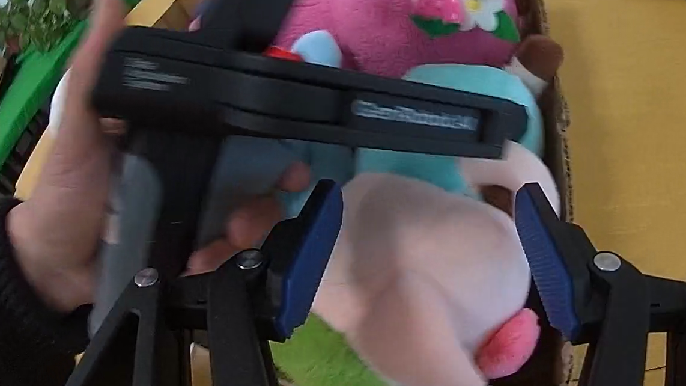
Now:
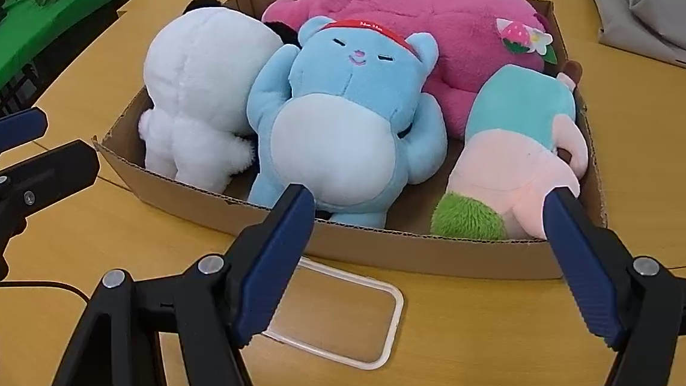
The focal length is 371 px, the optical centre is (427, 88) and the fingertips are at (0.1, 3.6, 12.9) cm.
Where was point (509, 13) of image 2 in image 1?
out of view
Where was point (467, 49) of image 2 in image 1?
[379, 41]
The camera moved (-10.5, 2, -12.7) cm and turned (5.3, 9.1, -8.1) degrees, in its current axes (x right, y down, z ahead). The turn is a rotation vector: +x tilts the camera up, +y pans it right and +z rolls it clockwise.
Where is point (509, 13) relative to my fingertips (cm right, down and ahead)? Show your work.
In image 1: out of view, so can't triangulate
Depth by eye ~ 35.6 cm
Right of the camera ~ 8.1 cm
Down from the camera ~ -7.4 cm
From the fingertips = (right, down, depth) - fingertips = (8.1, -7.4, 35.6) - (0.1, 3.6, 12.9) = (8.0, -11.0, 22.7) cm
Between the fingers? no
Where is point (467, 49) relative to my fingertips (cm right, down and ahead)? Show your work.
In image 1: (379, 41)
Lens distortion: small
With the camera's turn undone = (379, 41) rotated by (-5.3, -9.1, 8.1) degrees = (323, 64)
Disparity in x = 323 - 467 = -144 px
Pixels from centre = 323 - 427 = -104 px
Depth = (focal length * move right - pixels from centre * move ahead) / disparity = (371 * (-10.5) - (-104) * (-12.7)) / (-144) = (-3895.5 - 1320.8) / (-144) = -5216.3 / (-144) = 36.2 cm
Right of the camera = (x - centre x) * depth / focal length = (467 - 427) * 36.2 / 371 = 3.9 cm
Down from the camera = (y - centre y) * depth / focal length = (49 - 88) * 36.2 / 371 = -3.8 cm
From the fingertips = (right, down, depth) - fingertips = (3.9, -3.8, 36.2) - (0.1, 3.6, 12.9) = (3.8, -7.4, 23.3) cm
Between the fingers? no
